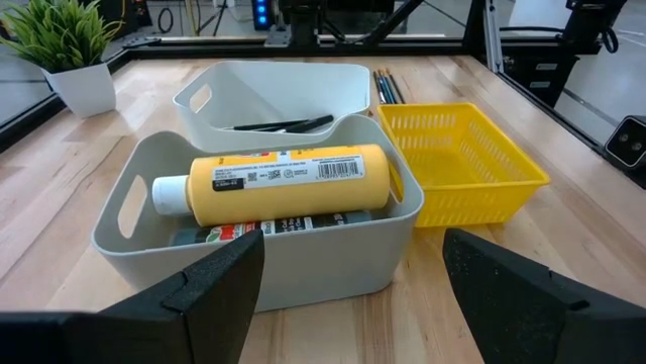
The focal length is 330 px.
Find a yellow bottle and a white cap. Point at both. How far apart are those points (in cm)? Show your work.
Yellow bottle: at (301, 182), depth ≈ 22.3 cm
White cap: at (169, 186), depth ≈ 22.6 cm
Gap in the image plane ≈ 9.2 cm
Depth gap = 22.6 - 22.3 = 0.3 cm
Total distance = sqrt(gap in the image plane^2 + depth gap^2) = sqrt(9.2^2 + 0.3^2) = 9.2 cm
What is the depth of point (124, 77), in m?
0.602
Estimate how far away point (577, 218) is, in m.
0.305
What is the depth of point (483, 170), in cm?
34.1
